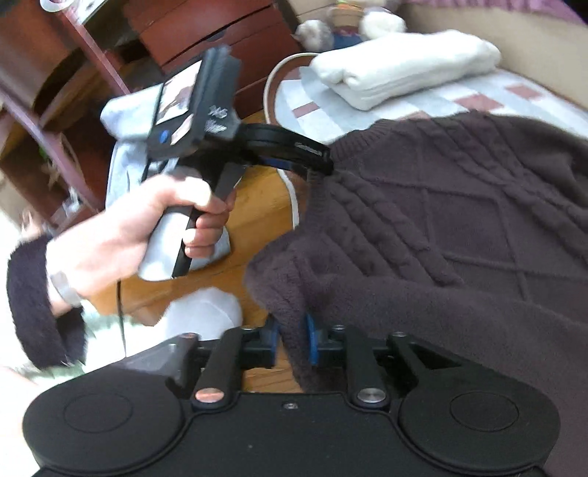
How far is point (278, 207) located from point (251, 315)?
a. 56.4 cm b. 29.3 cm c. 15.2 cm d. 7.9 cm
c. 15.2 cm
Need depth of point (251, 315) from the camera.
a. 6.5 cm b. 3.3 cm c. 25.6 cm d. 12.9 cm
c. 25.6 cm
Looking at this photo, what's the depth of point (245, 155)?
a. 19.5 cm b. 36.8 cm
a. 19.5 cm
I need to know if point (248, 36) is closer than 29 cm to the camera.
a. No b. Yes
a. No
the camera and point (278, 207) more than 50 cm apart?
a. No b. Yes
a. No
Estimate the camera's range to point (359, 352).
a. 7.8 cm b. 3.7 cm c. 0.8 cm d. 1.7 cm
a. 7.8 cm
